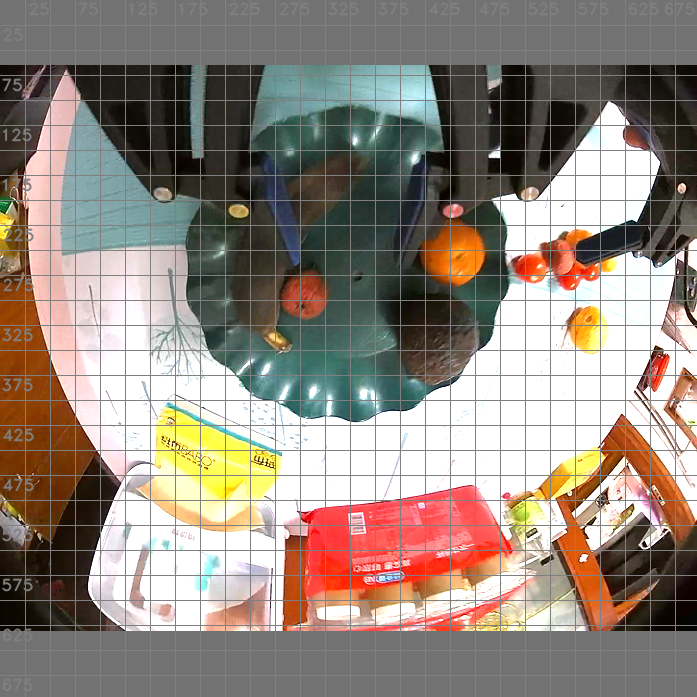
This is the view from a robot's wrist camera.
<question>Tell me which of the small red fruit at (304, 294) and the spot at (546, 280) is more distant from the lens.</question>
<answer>That would be the spot at (546, 280).</answer>
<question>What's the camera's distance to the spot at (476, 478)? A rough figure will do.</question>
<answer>340 mm from the camera.</answer>
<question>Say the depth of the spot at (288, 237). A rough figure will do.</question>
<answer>Depth: 101 mm.</answer>
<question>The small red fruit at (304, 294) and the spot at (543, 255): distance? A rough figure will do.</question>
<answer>About 217 mm.</answer>
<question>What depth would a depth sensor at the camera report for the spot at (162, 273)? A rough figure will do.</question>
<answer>The depth is 177 mm.</answer>
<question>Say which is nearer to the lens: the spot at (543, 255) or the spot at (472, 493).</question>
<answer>Looks like the spot at (543, 255).</answer>
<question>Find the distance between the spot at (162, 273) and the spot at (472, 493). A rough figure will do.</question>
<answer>~481 mm</answer>
